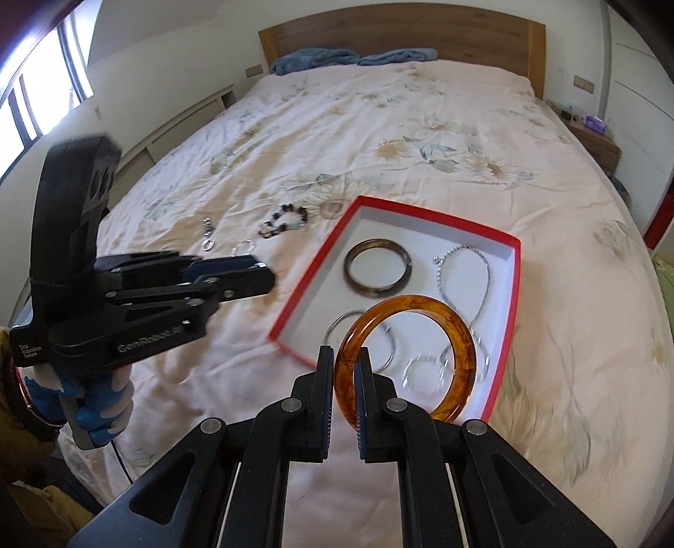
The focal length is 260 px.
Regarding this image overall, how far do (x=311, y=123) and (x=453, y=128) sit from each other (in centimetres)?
36.9

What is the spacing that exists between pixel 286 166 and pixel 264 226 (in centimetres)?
18.6

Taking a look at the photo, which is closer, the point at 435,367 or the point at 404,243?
the point at 435,367

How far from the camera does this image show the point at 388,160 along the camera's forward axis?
42.9 centimetres

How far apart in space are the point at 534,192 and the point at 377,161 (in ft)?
0.94

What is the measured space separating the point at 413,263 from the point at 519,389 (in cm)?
18.0

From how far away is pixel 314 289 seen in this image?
285mm

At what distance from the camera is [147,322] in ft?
0.28

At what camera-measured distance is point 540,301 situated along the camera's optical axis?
0.22 m

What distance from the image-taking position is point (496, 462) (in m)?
0.05

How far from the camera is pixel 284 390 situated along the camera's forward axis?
0.778 feet

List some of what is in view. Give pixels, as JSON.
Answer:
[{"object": "clear bracelet", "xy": [426, 373]}, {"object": "dark bangle", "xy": [376, 268]}, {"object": "dark beaded bracelet", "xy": [284, 221]}, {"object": "amber bangle", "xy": [407, 358]}, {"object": "thin silver bangle", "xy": [393, 343]}, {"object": "silver chain", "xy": [464, 274]}]

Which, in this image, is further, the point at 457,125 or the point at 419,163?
the point at 457,125

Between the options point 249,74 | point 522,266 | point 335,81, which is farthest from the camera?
point 249,74

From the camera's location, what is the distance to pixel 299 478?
182 mm

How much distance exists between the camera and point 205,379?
25.8cm

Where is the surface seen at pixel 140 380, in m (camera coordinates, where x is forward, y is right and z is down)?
(0.258, -0.278, 0.127)

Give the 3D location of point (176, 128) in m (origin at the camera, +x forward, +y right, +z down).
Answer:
(1.307, -1.190, -1.133)
